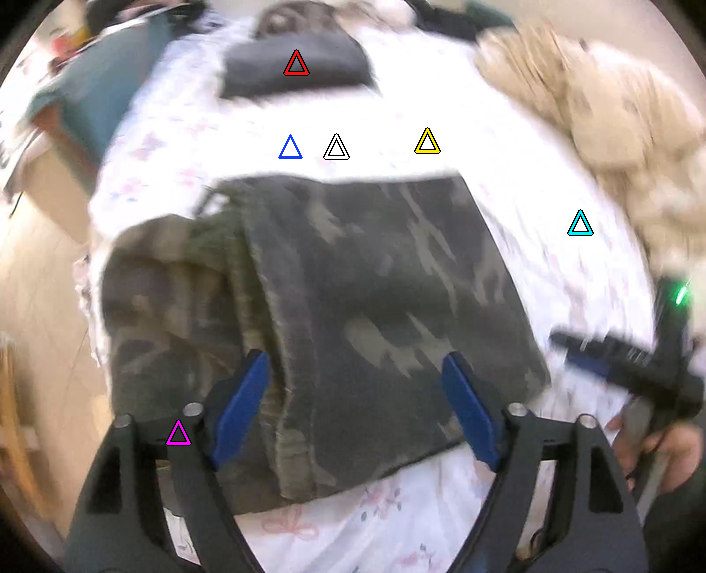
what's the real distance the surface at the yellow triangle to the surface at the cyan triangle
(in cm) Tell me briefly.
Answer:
29.9 cm or so.
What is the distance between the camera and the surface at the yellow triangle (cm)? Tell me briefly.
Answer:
35.7 cm from the camera.
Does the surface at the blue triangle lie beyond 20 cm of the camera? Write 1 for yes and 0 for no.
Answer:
1
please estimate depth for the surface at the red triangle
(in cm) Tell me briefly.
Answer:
Maybe 34.6 cm.
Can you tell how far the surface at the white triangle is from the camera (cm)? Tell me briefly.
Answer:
Roughly 32.8 cm from the viewpoint.
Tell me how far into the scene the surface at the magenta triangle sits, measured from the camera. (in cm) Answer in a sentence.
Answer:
Its depth is about 6.1 cm.
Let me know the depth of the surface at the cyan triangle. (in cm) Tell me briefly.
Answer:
Close to 33.6 cm.
